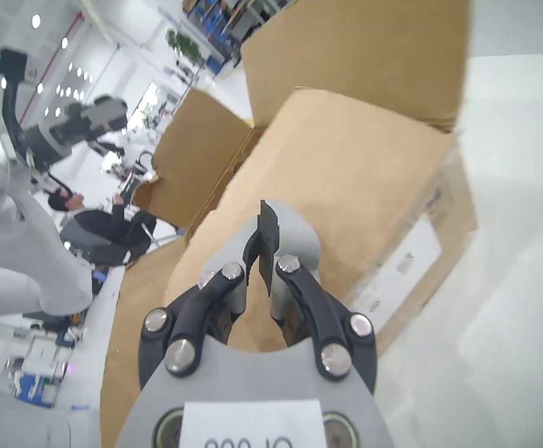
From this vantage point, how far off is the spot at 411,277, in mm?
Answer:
The spot at 411,277 sits about 163 millimeters away.
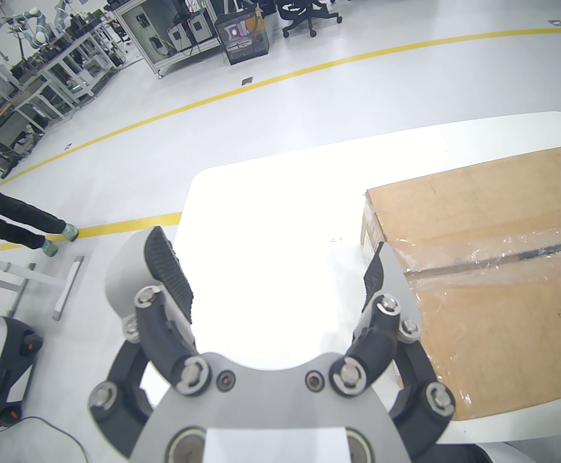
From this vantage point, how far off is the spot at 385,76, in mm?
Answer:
The spot at 385,76 sits about 1537 millimeters away.
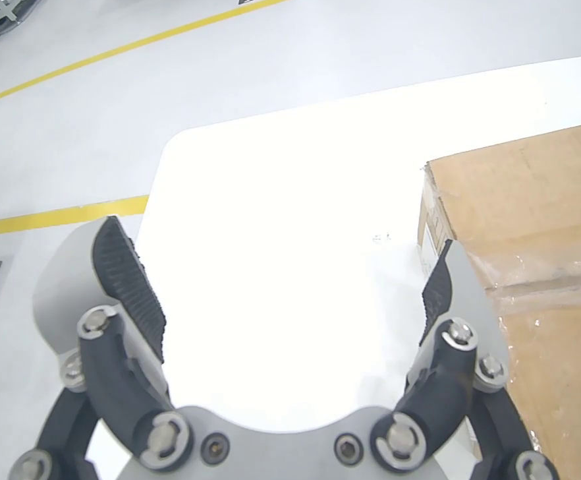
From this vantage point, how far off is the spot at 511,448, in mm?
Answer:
The spot at 511,448 sits about 74 millimeters away.
